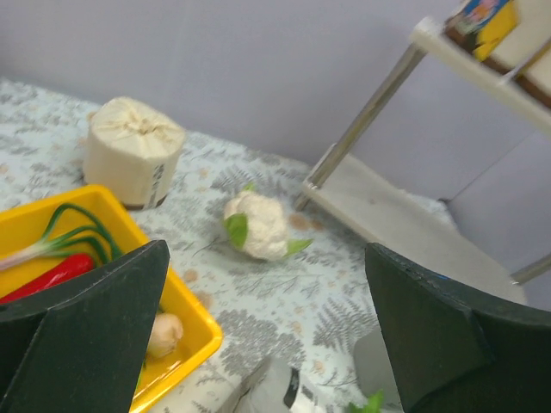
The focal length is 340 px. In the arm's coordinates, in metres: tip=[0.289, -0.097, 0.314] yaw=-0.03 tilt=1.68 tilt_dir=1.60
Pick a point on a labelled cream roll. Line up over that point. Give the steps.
Labelled cream roll: at (134, 144)
Where the gripper would land: (150, 400)
Offset right in the image ≈ -0.099 m
Offset up in the image ≈ 0.254 m
Image right, in the arm's axes = (cos(yaw), sin(yaw)) = (cos(-0.03), sin(-0.03)) = (1.000, -0.030)
Image up, in the arm's axes = (-sin(yaw), cos(yaw)) = (0.030, 1.000)
Move = offset right × image right + offset up × image up = -0.099 × (1.000, -0.030) + 0.254 × (0.030, 1.000) = (-0.091, 0.257) m
Goal = tip + move = (0.289, -0.097) + (-0.091, 0.257) = (0.198, 0.160) m
Distance to move = √((-0.091)² + 0.257²) = 0.273 m
Lined up to begin with (within 0.02 m)? 0.273 ≥ 0.02, so no
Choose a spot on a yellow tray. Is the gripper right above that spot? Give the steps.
Yellow tray: at (26, 221)
Where the gripper would land: (150, 400)
Offset right in the image ≈ -0.170 m
Offset up in the image ≈ 0.149 m
Image right, in the arm's axes = (cos(yaw), sin(yaw)) = (cos(-0.03), sin(-0.03)) = (1.000, -0.030)
Image up, in the arm's axes = (-sin(yaw), cos(yaw)) = (0.030, 1.000)
Move = offset right × image right + offset up × image up = -0.170 × (1.000, -0.030) + 0.149 × (0.030, 1.000) = (-0.166, 0.154) m
Goal = tip + move = (0.289, -0.097) + (-0.166, 0.154) = (0.123, 0.057) m
Distance to move = √((-0.166)² + 0.154²) = 0.226 m
Lined up (within 0.02 m)? 0.226 ≥ 0.02, so no
